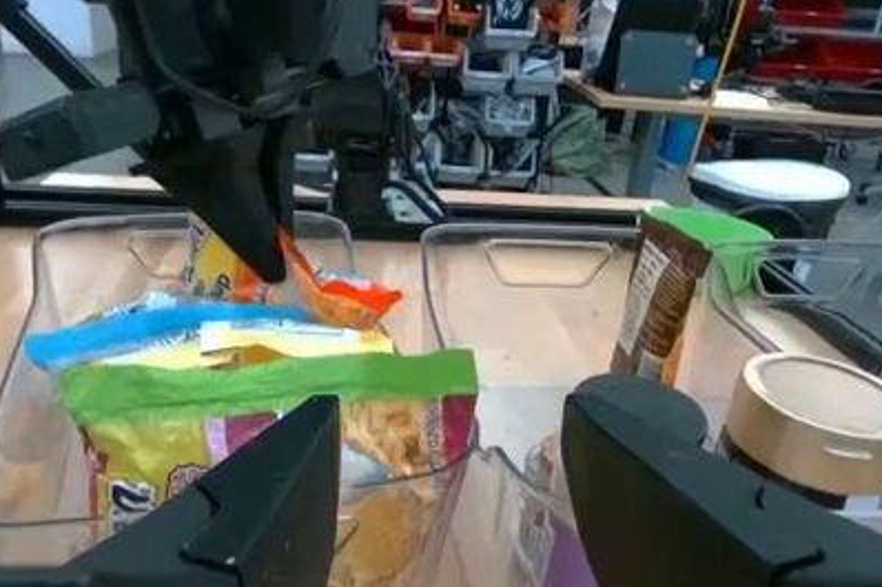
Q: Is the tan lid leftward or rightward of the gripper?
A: right
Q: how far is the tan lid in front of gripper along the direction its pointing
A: approximately 12.6 centimetres
